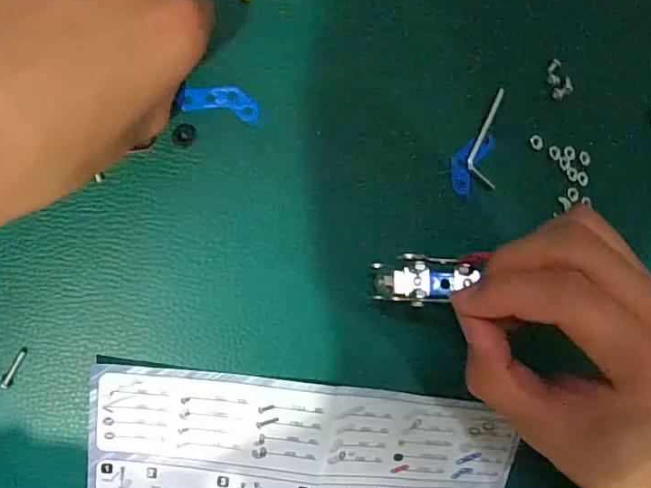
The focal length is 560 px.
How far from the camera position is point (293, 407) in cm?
25.8

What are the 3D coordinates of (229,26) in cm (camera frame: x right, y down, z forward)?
(-3.8, -10.4, 24.9)

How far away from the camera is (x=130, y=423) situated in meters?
0.24

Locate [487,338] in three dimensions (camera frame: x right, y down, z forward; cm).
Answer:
(6.4, 3.3, 20.9)

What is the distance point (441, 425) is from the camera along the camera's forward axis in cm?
27.8

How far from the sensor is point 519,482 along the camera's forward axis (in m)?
0.29

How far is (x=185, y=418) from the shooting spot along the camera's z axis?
250mm

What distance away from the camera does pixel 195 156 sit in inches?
9.69

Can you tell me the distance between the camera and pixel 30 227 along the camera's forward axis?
23.0 cm

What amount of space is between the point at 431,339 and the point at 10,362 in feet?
0.68

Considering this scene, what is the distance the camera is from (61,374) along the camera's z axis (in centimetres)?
23.8

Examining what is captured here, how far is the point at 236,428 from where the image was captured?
0.835 ft

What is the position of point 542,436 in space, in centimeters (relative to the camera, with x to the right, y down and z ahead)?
(9.0, 6.8, 20.1)
